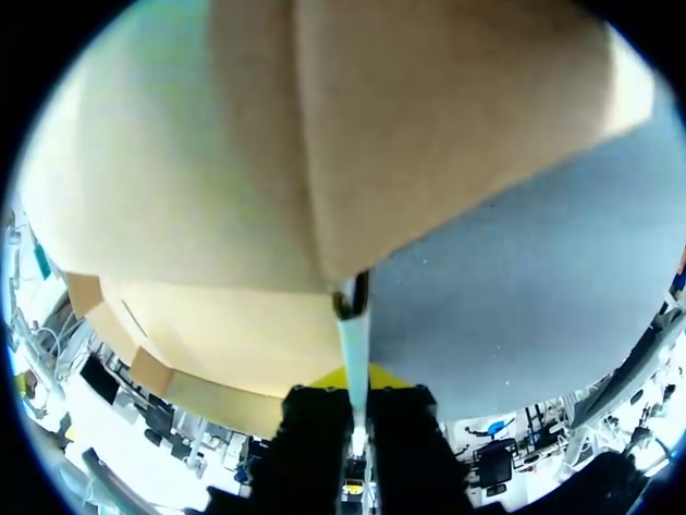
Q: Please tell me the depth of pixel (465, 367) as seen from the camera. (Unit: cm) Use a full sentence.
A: The estimated depth of pixel (465, 367) from the camera is 12.7cm.
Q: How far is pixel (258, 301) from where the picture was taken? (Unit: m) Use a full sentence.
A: The camera sees pixel (258, 301) at a depth of 0.100m.
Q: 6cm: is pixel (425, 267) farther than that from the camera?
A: Yes
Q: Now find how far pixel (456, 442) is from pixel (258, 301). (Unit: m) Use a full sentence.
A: A straight line from pixel (258, 301) to pixel (456, 442) would be 3.711m long.
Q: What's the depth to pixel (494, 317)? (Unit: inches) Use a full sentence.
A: Looking through the camera, pixel (494, 317) is about 4.0in away.
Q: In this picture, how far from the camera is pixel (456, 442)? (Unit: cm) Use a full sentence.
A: The estimated depth of pixel (456, 442) from the camera is 215.6cm.
